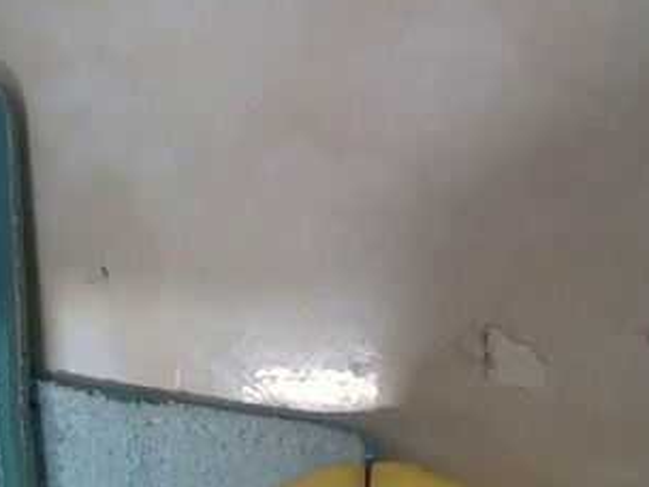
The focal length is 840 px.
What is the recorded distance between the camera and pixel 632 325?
3.30 inches

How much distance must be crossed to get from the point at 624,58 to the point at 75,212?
0.07 metres

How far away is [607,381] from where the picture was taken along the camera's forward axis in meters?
0.09

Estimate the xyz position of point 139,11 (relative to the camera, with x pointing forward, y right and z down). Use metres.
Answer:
(0.098, -0.022, -0.027)

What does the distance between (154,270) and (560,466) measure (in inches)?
2.10

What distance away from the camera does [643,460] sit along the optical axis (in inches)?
3.43

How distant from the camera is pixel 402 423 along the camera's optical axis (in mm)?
98

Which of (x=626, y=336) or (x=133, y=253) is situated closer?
(x=626, y=336)

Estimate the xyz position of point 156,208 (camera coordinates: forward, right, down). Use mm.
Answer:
(104, -20, -4)

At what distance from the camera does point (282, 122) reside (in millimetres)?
94

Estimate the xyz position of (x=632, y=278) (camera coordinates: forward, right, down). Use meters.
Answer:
(0.083, 0.031, 0.004)

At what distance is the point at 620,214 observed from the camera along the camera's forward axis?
82mm

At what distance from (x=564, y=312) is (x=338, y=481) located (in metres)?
0.03

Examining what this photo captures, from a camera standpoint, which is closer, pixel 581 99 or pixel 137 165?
pixel 581 99

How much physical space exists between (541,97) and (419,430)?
4.0 centimetres

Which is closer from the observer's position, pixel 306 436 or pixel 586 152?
pixel 586 152

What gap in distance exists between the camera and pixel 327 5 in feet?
0.29

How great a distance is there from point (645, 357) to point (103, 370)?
0.226 ft

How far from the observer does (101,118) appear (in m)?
0.10

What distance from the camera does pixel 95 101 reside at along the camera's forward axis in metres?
0.10

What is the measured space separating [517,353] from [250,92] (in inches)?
1.62
